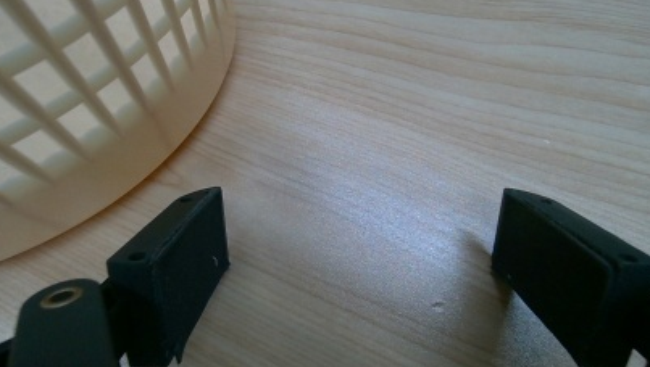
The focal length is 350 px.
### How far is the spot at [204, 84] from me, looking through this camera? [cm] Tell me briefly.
The spot at [204, 84] appears at a camera distance of 12.3 cm.

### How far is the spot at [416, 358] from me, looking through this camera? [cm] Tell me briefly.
The spot at [416, 358] appears at a camera distance of 9.3 cm.

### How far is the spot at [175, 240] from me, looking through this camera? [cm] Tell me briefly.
The spot at [175, 240] appears at a camera distance of 6.7 cm.

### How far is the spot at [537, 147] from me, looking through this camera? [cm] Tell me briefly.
The spot at [537, 147] appears at a camera distance of 12.3 cm.

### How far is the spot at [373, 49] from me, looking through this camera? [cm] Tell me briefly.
The spot at [373, 49] appears at a camera distance of 14.8 cm.

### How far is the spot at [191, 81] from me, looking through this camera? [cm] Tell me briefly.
The spot at [191, 81] appears at a camera distance of 11.4 cm.

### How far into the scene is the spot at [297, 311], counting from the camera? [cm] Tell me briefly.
From the lens, the spot at [297, 311] is about 9.9 cm away.

